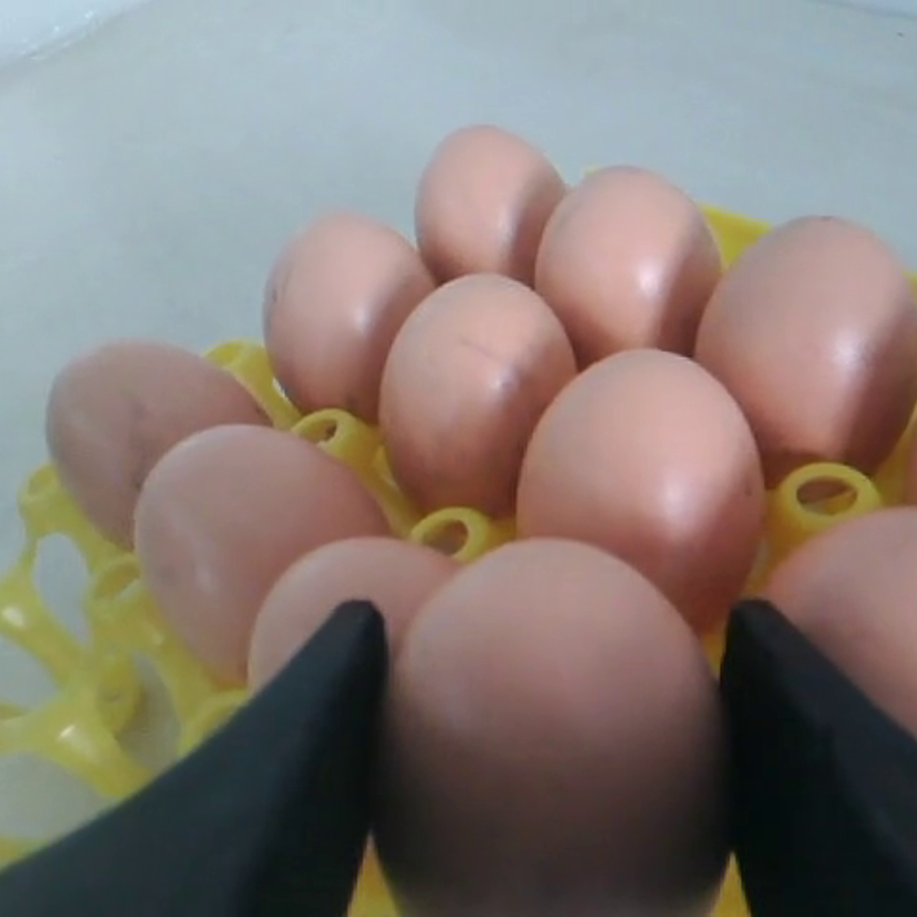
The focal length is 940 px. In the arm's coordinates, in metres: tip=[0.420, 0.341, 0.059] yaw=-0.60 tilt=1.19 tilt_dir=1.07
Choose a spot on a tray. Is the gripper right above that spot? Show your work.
Tray: at (824, 501)
Going straight down, the gripper lands at: (558, 669)
Offset right in the image ≈ 0.042 m
Offset up in the image ≈ 0.047 m
Image right, in the arm's axes = (cos(yaw), sin(yaw)) = (cos(-0.60), sin(-0.60)) = (0.825, -0.565)
Image up, in the arm's axes = (-sin(yaw), cos(yaw)) = (0.565, 0.825)
Move = offset right * image right + offset up * image up = 0.042 * (0.825, -0.565) + 0.047 * (0.565, 0.825) = (0.061, 0.015) m
Target = tip + move = (0.420, 0.341) + (0.061, 0.015) = (0.481, 0.356) m
Length of the move = sqrt(0.061^2 + 0.015^2) = 0.063 m
Lined up (within 0.02 m)? 0.063 >= 0.02, so no
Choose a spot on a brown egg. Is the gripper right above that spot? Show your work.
Brown egg: at (551, 726)
Going straight down, the gripper lands at: (558, 669)
Offset right in the image ≈ 0.004 m
Offset up in the image ≈ -0.020 m
Image right, in the arm's axes = (cos(yaw), sin(yaw)) = (cos(-0.60), sin(-0.60)) = (0.825, -0.565)
Image up, in the arm's axes = (-sin(yaw), cos(yaw)) = (0.565, 0.825)
Move = offset right * image right + offset up * image up = 0.004 * (0.825, -0.565) + (-0.020) * (0.565, 0.825) = (-0.008, -0.019) m
Target = tip + move = (0.420, 0.341) + (-0.008, -0.019) = (0.412, 0.322) m
Length of the move = sqrt((-0.008)^2 + (-0.019)^2) = 0.021 m
Lined up (within 0.02 m)? 0.021 >= 0.02, so no
